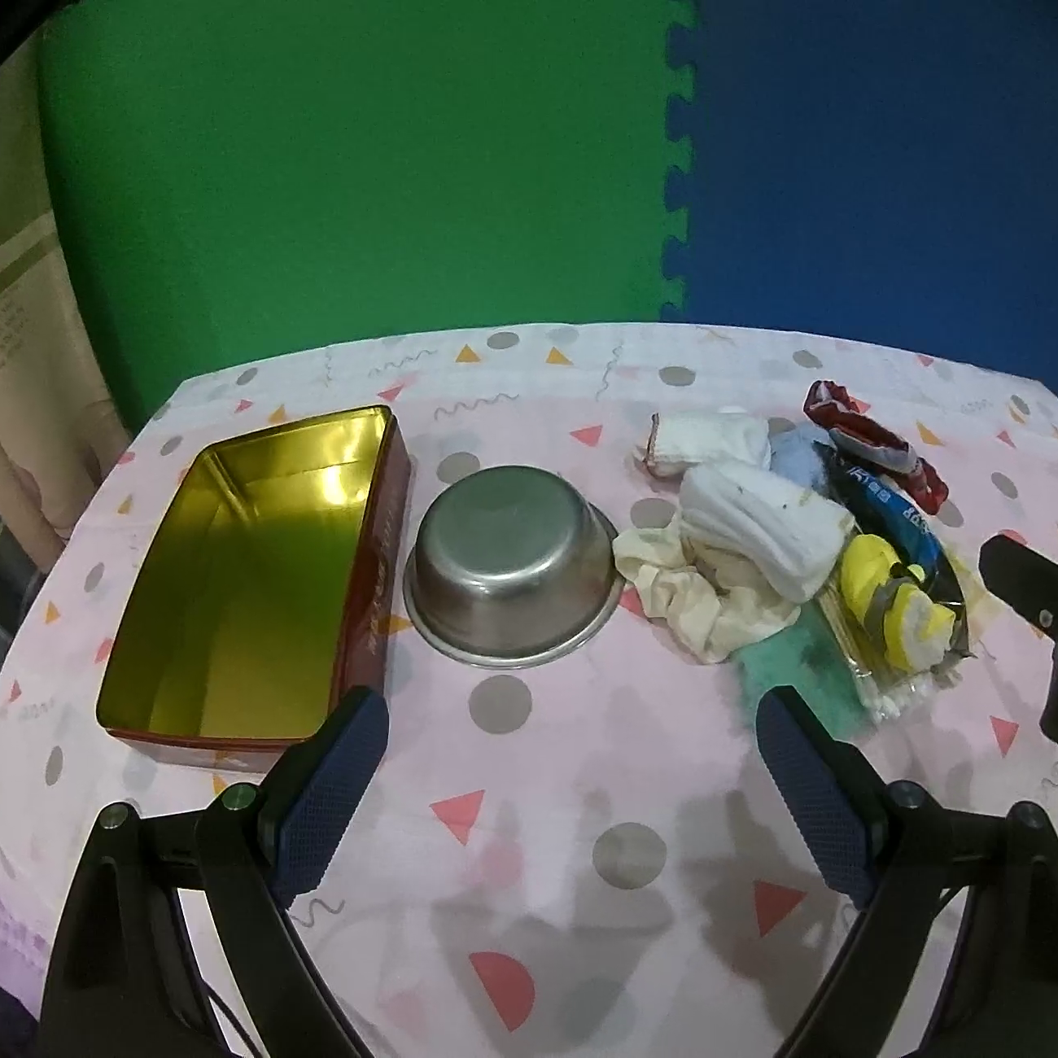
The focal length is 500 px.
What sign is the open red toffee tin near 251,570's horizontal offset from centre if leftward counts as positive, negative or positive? positive
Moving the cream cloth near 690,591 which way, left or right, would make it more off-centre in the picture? right
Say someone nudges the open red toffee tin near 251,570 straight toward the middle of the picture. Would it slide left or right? right
